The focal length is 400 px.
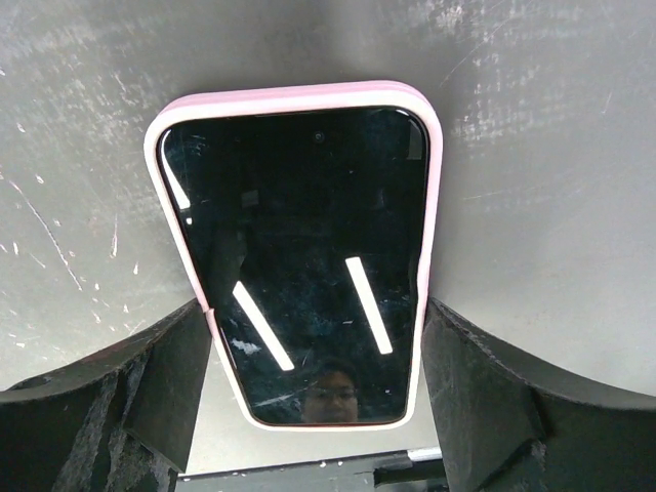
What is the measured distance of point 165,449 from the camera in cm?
9.8

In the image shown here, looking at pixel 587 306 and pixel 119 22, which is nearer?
pixel 119 22

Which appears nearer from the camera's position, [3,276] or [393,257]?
[393,257]

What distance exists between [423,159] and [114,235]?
0.102 metres

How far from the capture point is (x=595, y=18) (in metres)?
0.091

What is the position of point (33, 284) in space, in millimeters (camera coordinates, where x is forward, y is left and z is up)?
(147, 109, -13)

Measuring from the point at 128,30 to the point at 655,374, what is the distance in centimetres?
23.3

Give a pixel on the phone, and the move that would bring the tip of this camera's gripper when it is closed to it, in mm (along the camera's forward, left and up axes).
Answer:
[308, 246], offset (-27, 2, 21)

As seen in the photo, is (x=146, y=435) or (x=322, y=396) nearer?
(x=146, y=435)

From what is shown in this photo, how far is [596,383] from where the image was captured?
7.3 cm

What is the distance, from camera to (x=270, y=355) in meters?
0.153

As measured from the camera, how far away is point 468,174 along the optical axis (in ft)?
0.382

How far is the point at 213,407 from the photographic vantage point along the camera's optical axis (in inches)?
7.79

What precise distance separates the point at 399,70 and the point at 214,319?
0.099m

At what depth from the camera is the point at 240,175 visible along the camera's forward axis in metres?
0.109

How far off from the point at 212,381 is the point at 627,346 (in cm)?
17.9

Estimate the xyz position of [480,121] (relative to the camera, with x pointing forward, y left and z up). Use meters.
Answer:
(0.107, -0.041, 0.034)

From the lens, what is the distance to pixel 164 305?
153 mm
